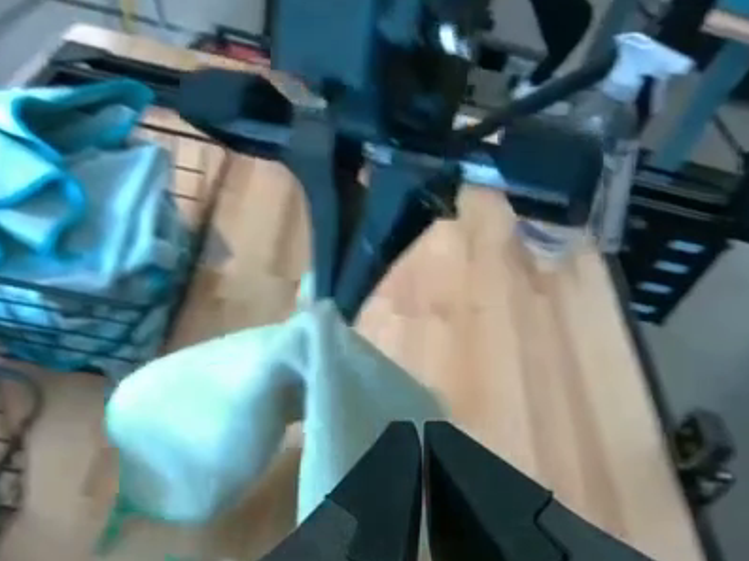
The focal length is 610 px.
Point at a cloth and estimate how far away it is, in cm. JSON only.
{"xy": [34, 246], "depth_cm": 42.9}
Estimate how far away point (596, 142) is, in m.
0.228
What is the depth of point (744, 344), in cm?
224.9
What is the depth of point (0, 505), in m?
0.406
